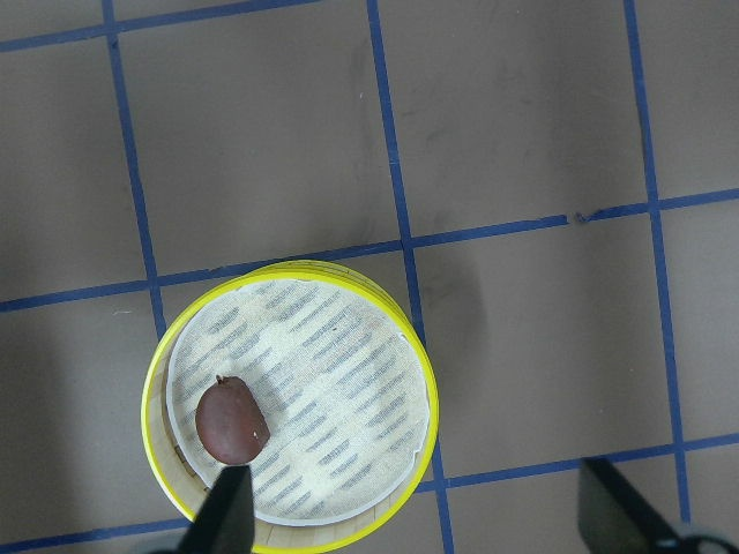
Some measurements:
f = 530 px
In this image, which is closer: the surface at (617, 513) or the surface at (491, 193)?
a: the surface at (617, 513) b: the surface at (491, 193)
Answer: a
